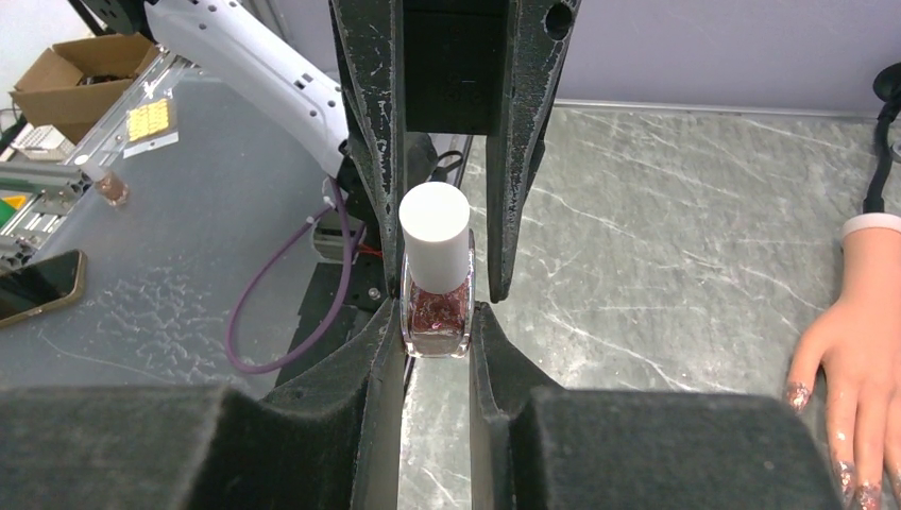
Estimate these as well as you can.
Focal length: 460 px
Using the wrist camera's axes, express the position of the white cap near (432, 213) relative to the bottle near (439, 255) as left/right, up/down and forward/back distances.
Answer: 0.1 centimetres to the left, 0.9 centimetres up, 0.3 centimetres back
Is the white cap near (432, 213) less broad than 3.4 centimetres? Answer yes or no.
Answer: yes
